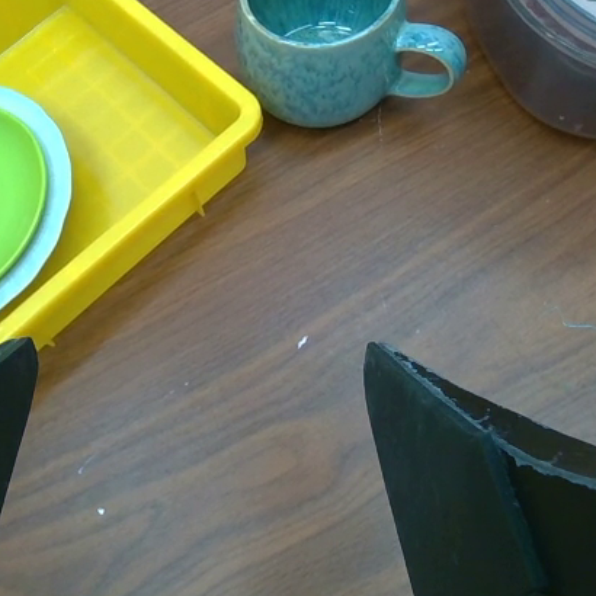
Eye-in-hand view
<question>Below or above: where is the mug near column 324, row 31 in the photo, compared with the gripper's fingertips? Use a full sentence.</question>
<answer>In the photo, the mug near column 324, row 31 is above the gripper's fingertips.</answer>
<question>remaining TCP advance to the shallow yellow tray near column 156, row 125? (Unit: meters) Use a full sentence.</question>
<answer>The approach-axis offset between the TCP and the shallow yellow tray near column 156, row 125 is 0.259 meters.</answer>
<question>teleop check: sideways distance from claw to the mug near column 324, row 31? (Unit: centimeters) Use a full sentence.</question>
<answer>Seen from the wrist camera, the mug near column 324, row 31 is offset from the fingertips by 7.8 centimeters right.</answer>
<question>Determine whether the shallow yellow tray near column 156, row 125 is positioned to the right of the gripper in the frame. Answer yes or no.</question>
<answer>no</answer>
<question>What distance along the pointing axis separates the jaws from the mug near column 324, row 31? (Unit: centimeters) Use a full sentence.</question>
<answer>The axial distance from the jaws to the mug near column 324, row 31 is 30.7 centimeters.</answer>
